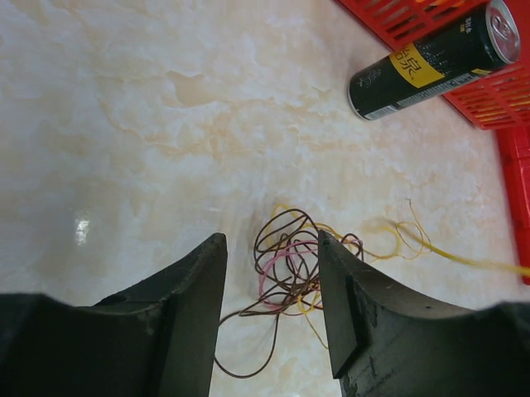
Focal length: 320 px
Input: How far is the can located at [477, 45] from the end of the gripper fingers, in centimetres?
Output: 23.6
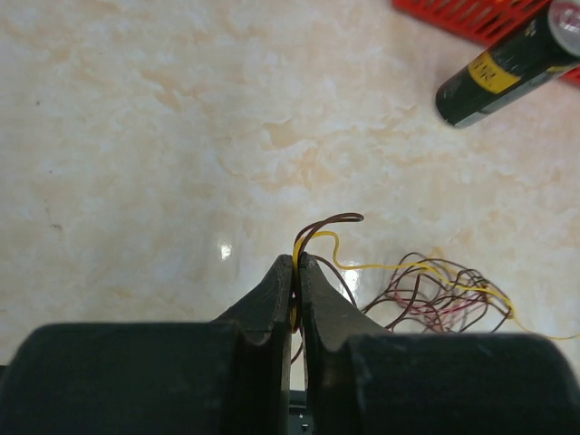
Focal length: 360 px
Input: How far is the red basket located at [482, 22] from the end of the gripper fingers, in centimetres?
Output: 39.3
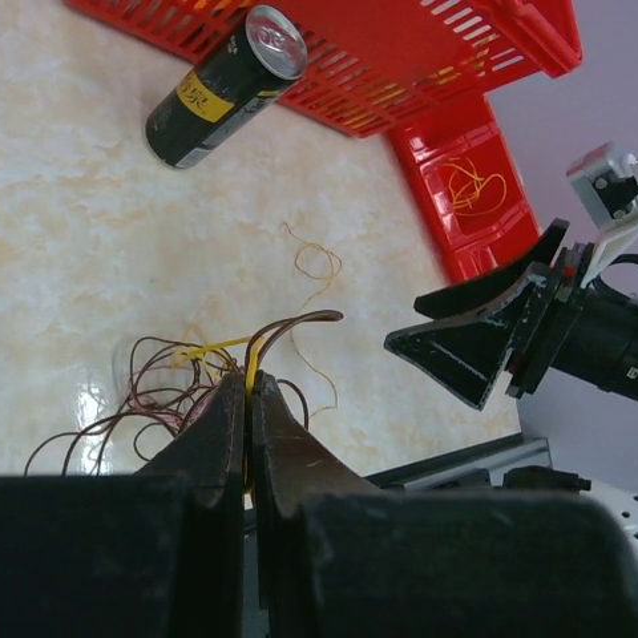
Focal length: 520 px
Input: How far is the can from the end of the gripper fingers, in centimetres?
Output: 27.0
